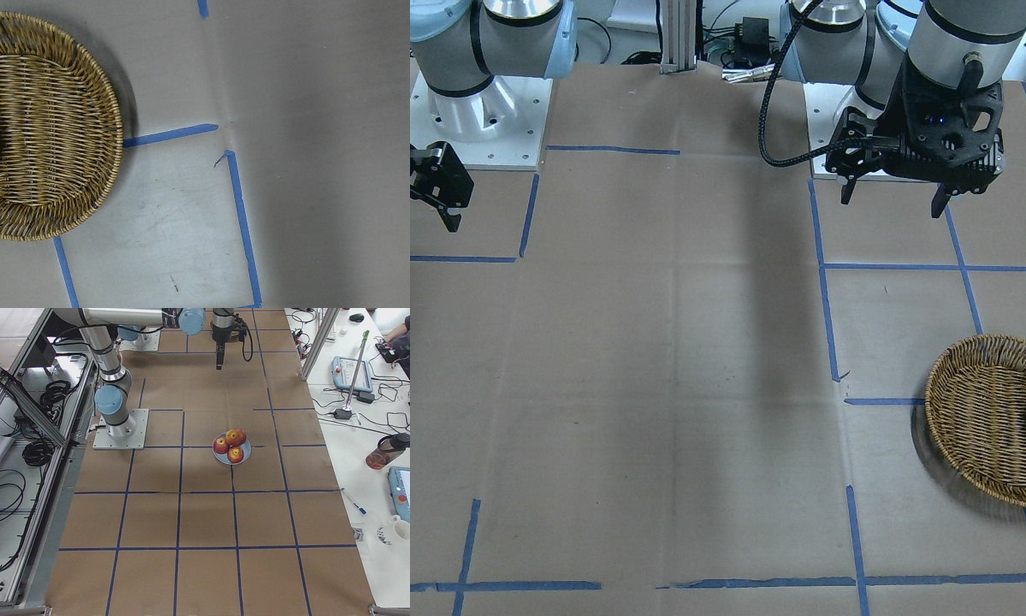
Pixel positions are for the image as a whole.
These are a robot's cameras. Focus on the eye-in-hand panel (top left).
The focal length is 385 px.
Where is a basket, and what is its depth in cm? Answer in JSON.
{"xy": [52, 154], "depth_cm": 45.7}
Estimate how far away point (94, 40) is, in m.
0.438
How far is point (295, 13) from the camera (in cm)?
42.9
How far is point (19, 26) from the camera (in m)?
0.412
